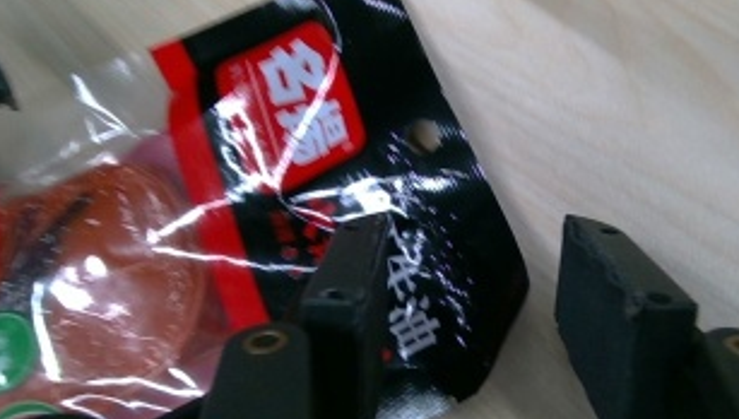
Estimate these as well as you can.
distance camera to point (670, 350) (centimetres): 7
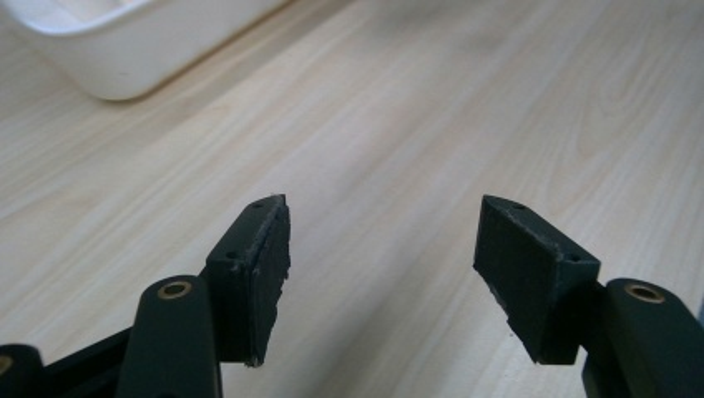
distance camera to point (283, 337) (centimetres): 14
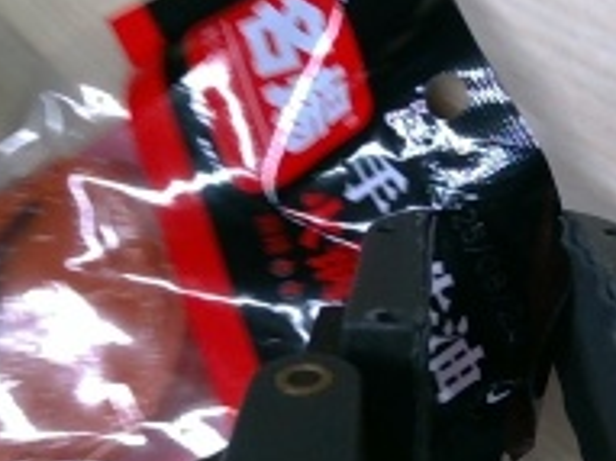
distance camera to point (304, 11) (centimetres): 14
